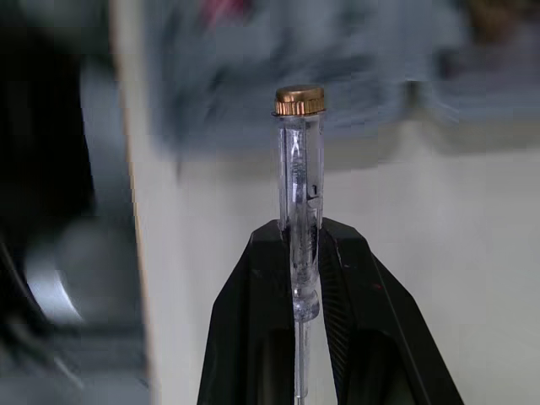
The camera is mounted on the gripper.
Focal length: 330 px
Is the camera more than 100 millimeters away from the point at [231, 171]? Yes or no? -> Yes.
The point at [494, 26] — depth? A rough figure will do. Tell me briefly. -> 134 millimeters.
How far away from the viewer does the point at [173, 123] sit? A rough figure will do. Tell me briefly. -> It's roughly 166 millimeters from the lens.
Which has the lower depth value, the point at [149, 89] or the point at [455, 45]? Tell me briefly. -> The point at [455, 45] is closer to the camera.
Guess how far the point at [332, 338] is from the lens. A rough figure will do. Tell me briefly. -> I'd say 73 millimeters.
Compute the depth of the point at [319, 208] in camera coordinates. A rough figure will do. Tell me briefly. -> The camera is 94 millimeters from the point at [319, 208].
